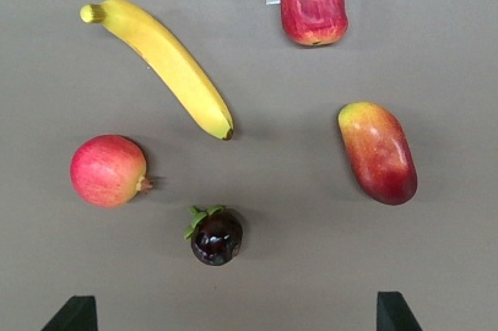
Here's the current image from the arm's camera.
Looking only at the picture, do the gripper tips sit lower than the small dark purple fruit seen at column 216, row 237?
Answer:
Yes.
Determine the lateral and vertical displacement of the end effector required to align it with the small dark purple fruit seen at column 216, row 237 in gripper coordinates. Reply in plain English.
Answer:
The alignment correction needed for the small dark purple fruit seen at column 216, row 237 in the gripper's own frame is 0.049 metres to the left and 0.091 metres down.
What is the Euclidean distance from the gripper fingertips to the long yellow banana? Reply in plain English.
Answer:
The long yellow banana lies roughly 0.371 metres from the fingertips.
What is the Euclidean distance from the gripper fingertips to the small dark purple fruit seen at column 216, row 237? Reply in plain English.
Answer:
The small dark purple fruit seen at column 216, row 237 lies roughly 0.363 metres from the fingertips.
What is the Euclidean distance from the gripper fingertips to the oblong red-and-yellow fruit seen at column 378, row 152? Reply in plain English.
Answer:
The oblong red-and-yellow fruit seen at column 378, row 152 lies roughly 0.347 metres from the fingertips.
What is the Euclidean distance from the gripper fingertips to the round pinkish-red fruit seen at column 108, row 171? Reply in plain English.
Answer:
The round pinkish-red fruit seen at column 108, row 171 lies roughly 0.361 metres from the fingertips.
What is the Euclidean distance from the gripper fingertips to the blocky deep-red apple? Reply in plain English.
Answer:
The blocky deep-red apple lies roughly 0.348 metres from the fingertips.
